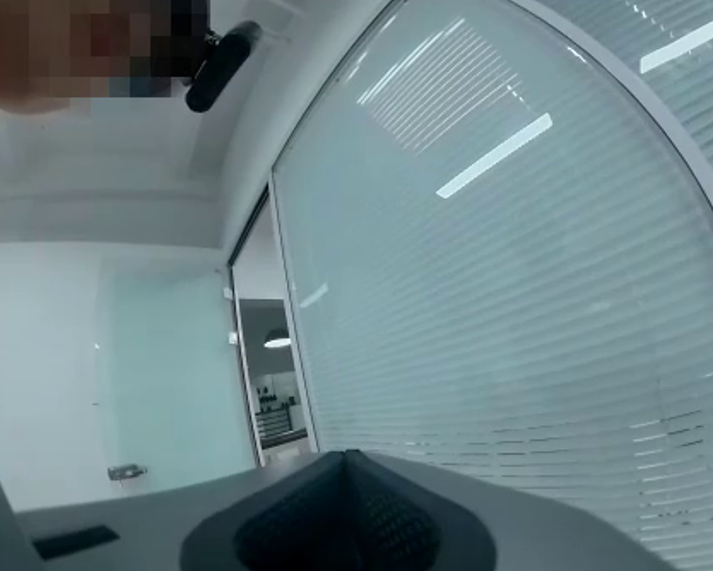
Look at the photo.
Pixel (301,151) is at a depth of 100.5 cm.
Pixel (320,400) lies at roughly 80.4 cm from the camera.
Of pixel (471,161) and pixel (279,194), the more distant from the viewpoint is pixel (279,194).
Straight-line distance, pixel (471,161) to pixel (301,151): 75.1 cm.
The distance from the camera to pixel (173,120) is 164.6 cm.
